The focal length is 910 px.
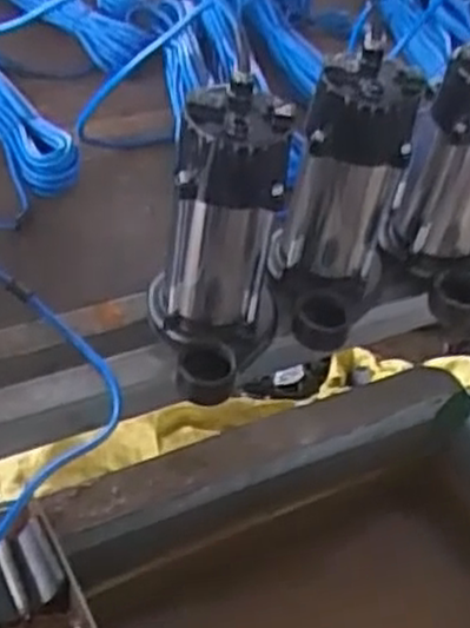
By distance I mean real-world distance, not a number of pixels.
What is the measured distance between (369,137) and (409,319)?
0.232m

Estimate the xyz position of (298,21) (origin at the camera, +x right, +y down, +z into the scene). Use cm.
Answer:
(8.7, -40.0, 127.6)

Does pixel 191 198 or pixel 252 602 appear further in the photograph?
pixel 252 602

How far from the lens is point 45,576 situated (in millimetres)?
629

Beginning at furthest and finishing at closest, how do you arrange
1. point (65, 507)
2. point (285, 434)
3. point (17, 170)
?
point (17, 170), point (285, 434), point (65, 507)

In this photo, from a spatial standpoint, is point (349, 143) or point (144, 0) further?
point (144, 0)

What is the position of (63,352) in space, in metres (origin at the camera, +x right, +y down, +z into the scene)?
(-0.156, 0.036, 0.821)

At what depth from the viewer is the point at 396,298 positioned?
0.935 meters

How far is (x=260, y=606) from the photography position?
2.765 feet

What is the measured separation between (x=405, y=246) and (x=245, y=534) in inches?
13.07

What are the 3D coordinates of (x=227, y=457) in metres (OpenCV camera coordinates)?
(-0.006, 0.122, 0.766)

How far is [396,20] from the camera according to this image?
45.73 inches

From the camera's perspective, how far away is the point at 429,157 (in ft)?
2.850

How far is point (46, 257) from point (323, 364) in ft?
2.687

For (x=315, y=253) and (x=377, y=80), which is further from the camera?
(x=315, y=253)

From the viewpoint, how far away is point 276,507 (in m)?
0.854

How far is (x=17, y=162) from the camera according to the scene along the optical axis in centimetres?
94.9

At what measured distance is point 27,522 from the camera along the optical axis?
2.152 ft

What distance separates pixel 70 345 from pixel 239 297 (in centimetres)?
16.1

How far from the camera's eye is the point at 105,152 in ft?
3.357

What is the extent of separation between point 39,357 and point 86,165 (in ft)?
0.878

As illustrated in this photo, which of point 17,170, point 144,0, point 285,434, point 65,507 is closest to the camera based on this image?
point 65,507

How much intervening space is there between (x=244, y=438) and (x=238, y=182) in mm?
221
